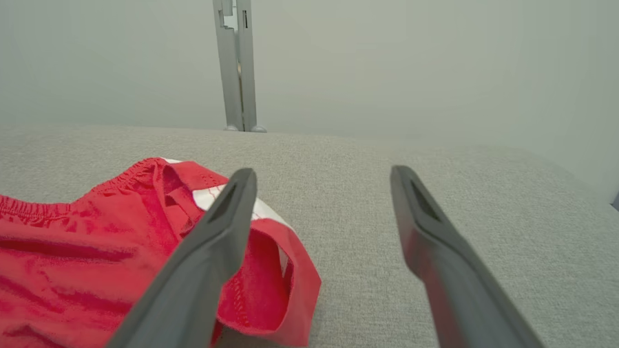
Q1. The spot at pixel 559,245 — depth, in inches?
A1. 12.2

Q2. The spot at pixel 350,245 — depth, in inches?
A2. 11.6

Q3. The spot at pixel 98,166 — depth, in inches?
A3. 15.4

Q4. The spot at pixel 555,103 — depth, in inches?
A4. 28.8

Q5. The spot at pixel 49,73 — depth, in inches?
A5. 30.6

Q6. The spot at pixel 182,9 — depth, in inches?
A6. 27.0

